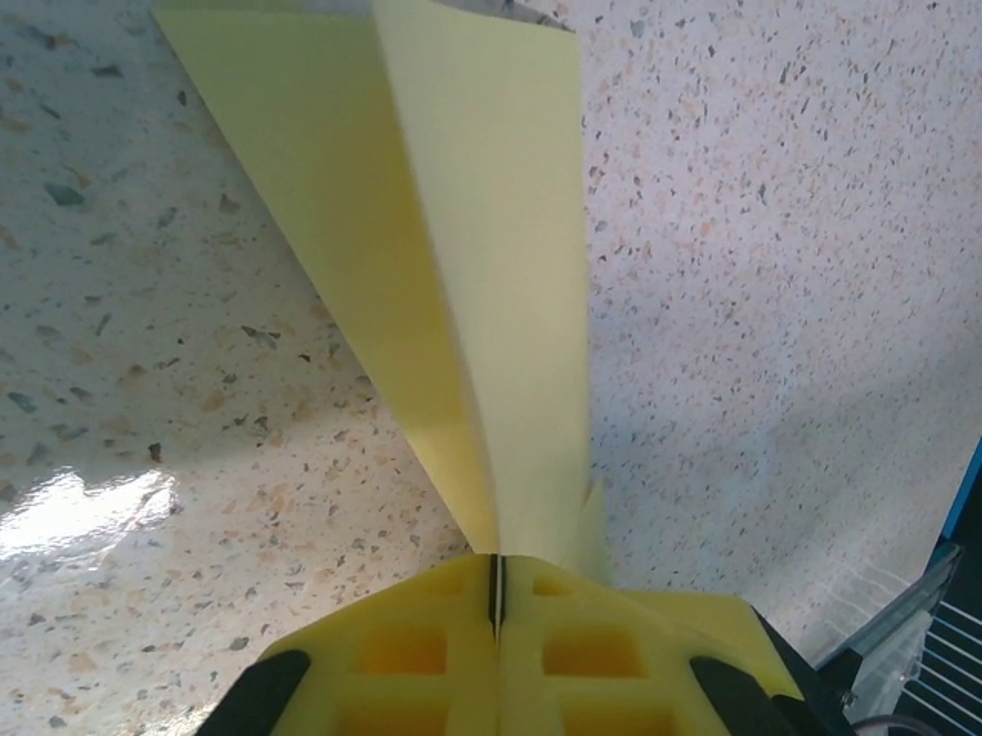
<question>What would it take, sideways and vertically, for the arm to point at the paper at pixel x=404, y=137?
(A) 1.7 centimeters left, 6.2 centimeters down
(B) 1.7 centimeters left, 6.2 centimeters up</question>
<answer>B</answer>
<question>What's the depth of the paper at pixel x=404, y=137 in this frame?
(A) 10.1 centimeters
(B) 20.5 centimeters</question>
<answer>A</answer>
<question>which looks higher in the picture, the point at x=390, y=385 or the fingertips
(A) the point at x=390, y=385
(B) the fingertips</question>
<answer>A</answer>
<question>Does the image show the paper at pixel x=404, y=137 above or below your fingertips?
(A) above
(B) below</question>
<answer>A</answer>
